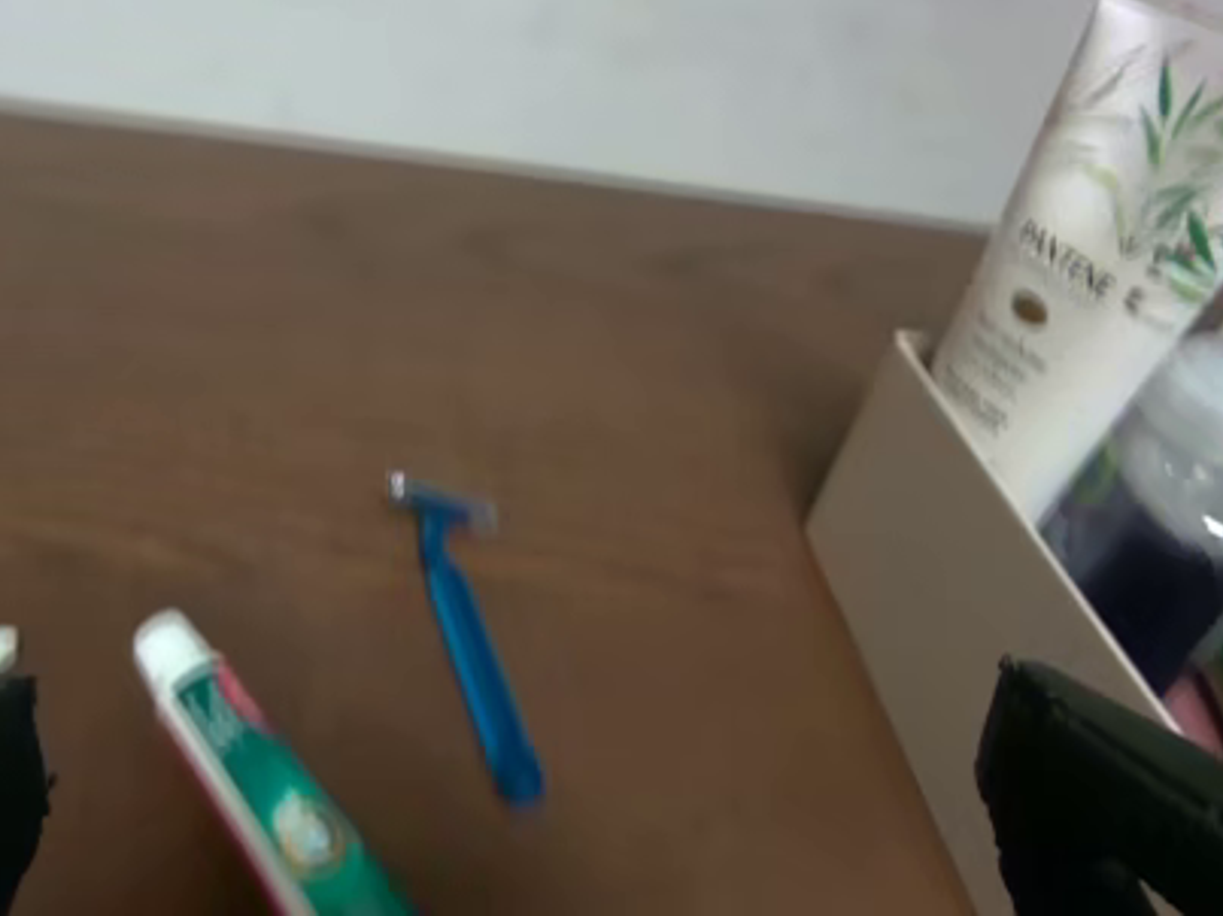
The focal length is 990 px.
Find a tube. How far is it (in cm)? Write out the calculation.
Location: (1209, 101)
Endpoints: (1032, 154), (1210, 296)
Size in pixels = sqrt((1210 - 1032)**2 + (296 - 154)**2) = 228 px
Real size ~ 5.8 cm
Depth = focal length * real size / size in pixels = 990 * 5.8 / 228 = 25.2 cm
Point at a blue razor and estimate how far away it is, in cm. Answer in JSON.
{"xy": [441, 511], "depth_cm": 35.3}
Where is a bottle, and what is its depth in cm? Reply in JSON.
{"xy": [1175, 523], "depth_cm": 26.8}
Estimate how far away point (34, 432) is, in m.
0.359
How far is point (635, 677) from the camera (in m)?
0.310
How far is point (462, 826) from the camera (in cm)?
26.2
